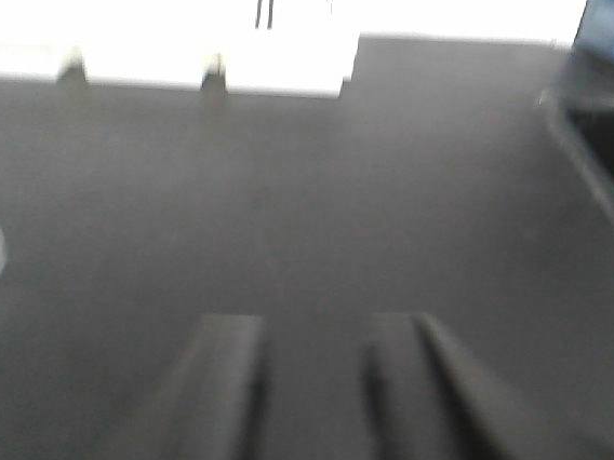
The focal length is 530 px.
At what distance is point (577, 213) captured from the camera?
45.8cm

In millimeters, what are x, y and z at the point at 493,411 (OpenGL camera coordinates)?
(27, -26, -79)

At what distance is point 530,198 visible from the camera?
18.63 inches

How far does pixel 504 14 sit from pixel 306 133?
1.568 ft

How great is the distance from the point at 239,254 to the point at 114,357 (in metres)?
0.115

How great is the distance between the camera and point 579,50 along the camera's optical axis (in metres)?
0.785

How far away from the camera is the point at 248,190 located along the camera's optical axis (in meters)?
0.467

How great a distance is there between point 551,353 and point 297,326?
0.160m

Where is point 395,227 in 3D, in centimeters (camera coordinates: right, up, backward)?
(7.1, 0.2, -43.2)

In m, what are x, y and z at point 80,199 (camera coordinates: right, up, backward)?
(-0.186, 0.026, -0.446)

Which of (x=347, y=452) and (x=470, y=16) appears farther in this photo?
(x=470, y=16)

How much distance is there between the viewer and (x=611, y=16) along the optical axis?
776 mm

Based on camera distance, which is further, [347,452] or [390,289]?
[390,289]

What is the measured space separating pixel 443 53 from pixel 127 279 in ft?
1.887

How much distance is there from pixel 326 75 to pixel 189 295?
14.31 inches

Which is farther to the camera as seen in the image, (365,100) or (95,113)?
(365,100)

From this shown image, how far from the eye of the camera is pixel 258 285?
1.231 feet

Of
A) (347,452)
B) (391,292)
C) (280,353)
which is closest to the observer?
(347,452)

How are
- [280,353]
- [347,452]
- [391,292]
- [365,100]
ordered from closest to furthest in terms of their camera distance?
[347,452], [280,353], [391,292], [365,100]

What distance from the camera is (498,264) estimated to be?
15.85 inches

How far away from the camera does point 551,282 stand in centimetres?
38.8

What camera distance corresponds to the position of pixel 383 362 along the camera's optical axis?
0.322 feet

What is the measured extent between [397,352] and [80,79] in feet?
2.088
